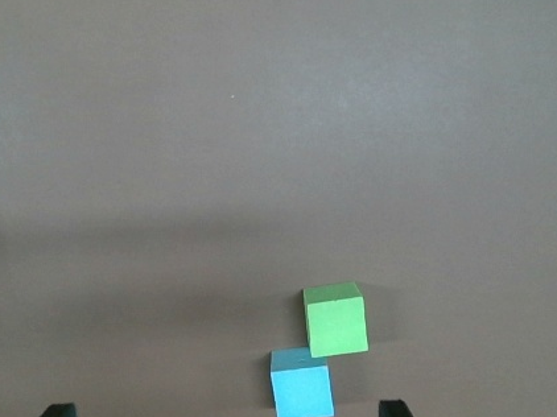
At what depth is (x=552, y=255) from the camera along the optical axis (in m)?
0.58

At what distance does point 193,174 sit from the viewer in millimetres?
567

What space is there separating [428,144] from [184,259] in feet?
0.98

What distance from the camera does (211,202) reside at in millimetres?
571

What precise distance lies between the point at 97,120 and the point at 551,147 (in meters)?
0.50

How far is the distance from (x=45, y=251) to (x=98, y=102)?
0.18 m

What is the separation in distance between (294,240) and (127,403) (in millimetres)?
281

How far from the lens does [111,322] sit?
1.923 ft

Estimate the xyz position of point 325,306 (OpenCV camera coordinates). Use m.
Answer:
(0.048, 0.102, 0.528)

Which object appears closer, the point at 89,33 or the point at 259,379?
the point at 89,33

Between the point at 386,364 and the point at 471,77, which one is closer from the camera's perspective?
the point at 471,77

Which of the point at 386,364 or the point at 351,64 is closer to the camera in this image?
the point at 351,64

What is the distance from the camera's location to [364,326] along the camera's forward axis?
1.738 feet

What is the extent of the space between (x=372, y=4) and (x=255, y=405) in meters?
0.47

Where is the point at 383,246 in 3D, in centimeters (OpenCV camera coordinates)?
(11.7, 4.2, 57.7)

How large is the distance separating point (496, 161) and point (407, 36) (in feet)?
0.55

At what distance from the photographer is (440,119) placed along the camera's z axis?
0.56m

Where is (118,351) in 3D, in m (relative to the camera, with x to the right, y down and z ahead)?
(-0.189, 0.169, 0.590)

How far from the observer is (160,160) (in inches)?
22.24

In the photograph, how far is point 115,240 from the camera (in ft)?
1.89

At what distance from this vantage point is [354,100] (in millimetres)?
558
